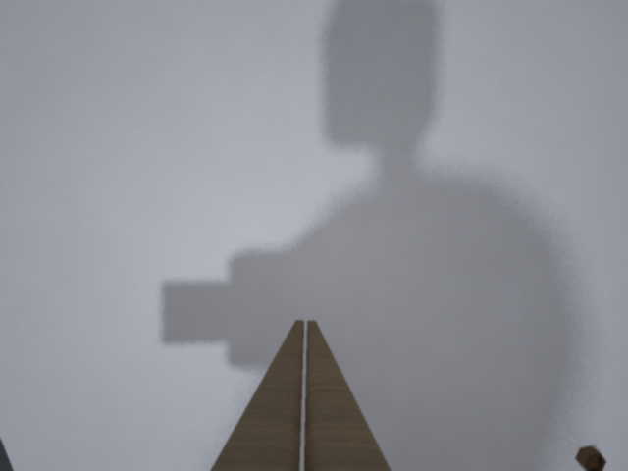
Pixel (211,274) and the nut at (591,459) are nineteen centimetres apart.
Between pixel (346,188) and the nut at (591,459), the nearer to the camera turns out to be pixel (346,188).
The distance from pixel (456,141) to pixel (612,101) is seven centimetres.
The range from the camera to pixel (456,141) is fourteen centimetres.
